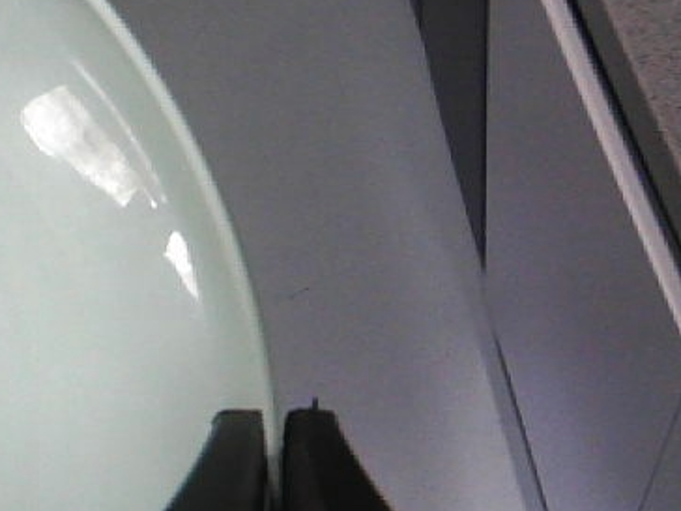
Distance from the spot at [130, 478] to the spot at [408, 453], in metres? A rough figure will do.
1.1 metres.
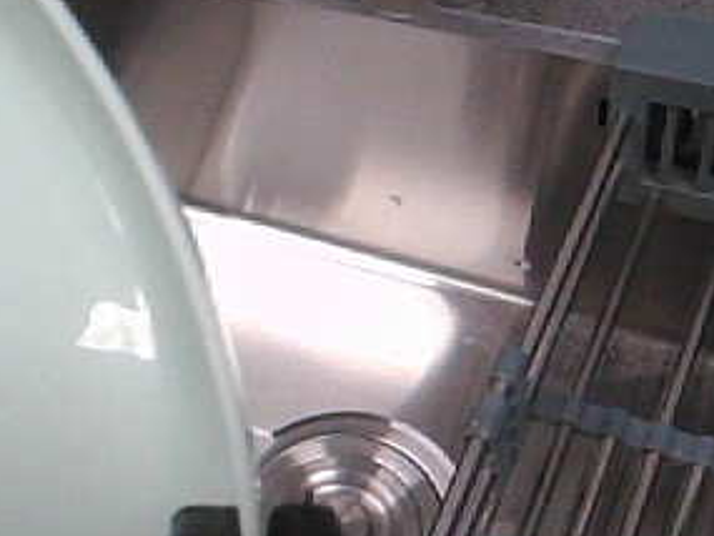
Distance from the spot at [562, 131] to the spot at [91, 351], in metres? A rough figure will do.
0.5 metres.
